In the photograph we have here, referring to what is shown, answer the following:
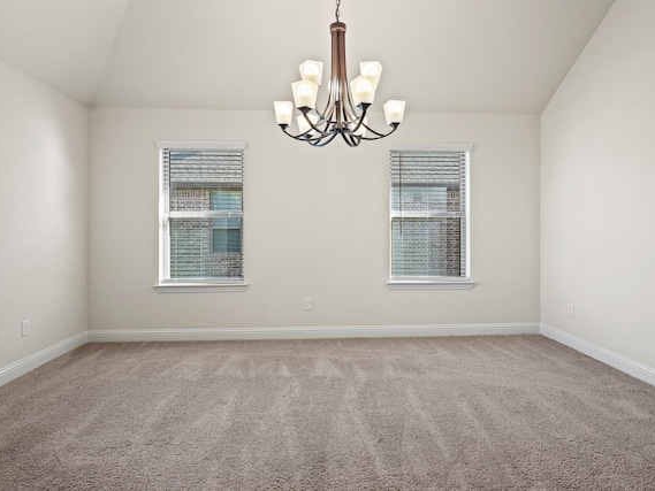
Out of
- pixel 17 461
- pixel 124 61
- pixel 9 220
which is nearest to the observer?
pixel 17 461

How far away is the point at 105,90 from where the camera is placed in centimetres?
404

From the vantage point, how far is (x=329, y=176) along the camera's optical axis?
14.4ft

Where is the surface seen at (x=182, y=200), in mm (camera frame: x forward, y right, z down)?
(4408, -1460, -452)

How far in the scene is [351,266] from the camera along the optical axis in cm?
443

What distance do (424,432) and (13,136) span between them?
3.47 metres

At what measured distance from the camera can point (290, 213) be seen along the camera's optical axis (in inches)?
172

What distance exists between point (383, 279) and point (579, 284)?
1.76 m

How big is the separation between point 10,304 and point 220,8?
9.04 feet

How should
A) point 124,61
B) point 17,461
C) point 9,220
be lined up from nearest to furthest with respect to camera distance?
point 17,461 < point 9,220 < point 124,61

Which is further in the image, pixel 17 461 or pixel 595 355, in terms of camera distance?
pixel 595 355

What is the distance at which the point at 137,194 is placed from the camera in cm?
426

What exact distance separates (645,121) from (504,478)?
272 cm

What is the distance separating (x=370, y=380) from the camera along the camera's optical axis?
321 cm

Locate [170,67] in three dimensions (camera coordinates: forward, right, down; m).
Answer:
(3.87, -1.38, -1.58)

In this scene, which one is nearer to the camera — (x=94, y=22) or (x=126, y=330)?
(x=94, y=22)

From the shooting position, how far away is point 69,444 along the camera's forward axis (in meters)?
2.27

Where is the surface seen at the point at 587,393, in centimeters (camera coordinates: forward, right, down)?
(293, 174, 99)

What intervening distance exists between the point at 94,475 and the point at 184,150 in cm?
313

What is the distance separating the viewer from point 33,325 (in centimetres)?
349

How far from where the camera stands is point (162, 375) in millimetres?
3326

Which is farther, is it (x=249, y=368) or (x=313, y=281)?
(x=313, y=281)

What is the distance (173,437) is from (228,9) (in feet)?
10.2
